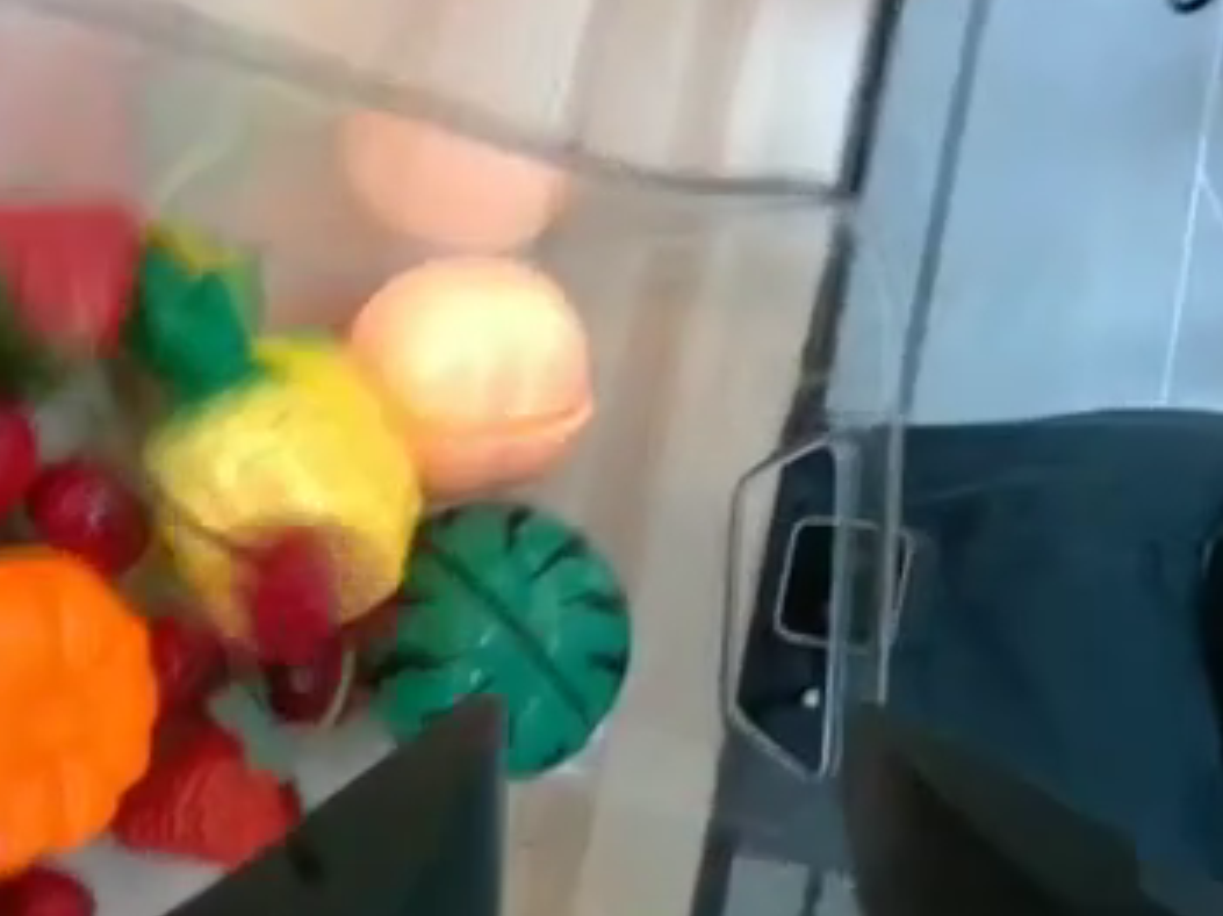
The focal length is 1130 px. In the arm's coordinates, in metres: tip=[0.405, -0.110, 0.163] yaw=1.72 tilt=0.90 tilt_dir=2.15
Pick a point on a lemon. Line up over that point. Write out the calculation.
Lemon: at (280, 468)
Where the gripper would land: (108, 664)
Offset right in the picture ≈ 0.027 m
Offset up in the picture ≈ 0.032 m
Picture right, in the arm's axes = (cos(yaw), sin(yaw)) = (cos(1.72), sin(1.72)) = (-0.149, 0.989)
Picture up, in the arm's axes = (-sin(yaw), cos(yaw)) = (-0.989, -0.149)
Move = offset right × picture right + offset up × picture up = 0.027 × (-0.149, 0.989) + 0.032 × (-0.989, -0.149) = (-0.036, 0.022) m
New position = tip + move = (0.405, -0.110) + (-0.036, 0.022) = (0.369, -0.088) m
Length of the move = √((-0.036)² + 0.022²) = 0.042 m
Already lined up (within 0.02 m)? 0.042 ≥ 0.02, so no
